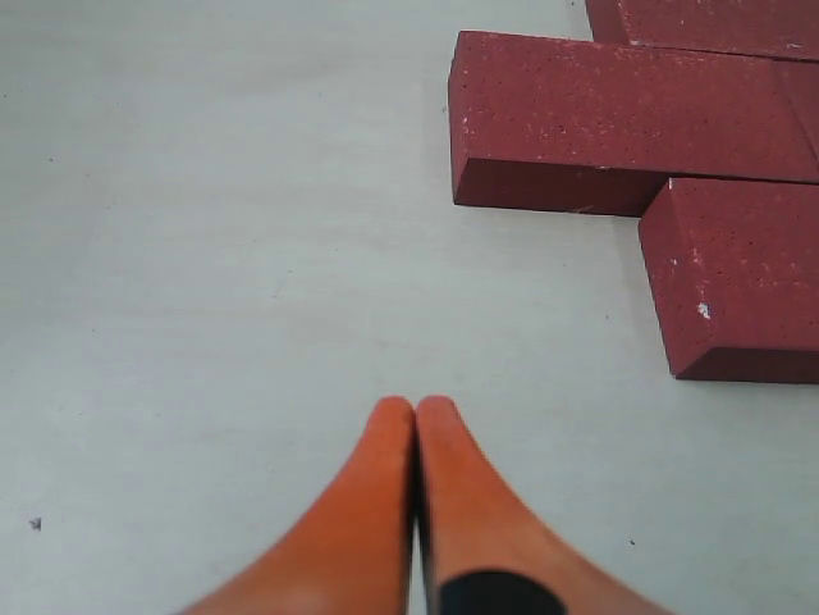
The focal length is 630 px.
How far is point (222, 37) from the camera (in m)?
0.490
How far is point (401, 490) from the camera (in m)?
0.085
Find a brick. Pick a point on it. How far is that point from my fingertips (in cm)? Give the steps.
Where the fingertips would meet: at (416, 446), depth ≈ 12.0 cm
Brick: at (730, 246), depth ≈ 37.8 cm
Ahead = object depth - fingertip depth = 37.8 - 12.0 = 25.8 cm
Right of the fingertips ≈ 19.0 cm
Down from the fingertips ≈ -5.1 cm
Total distance = √(ahead² + right² + down²) = √(25.8² + 19.0² + (-5.1)²) = 32.4 cm
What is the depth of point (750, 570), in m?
0.332
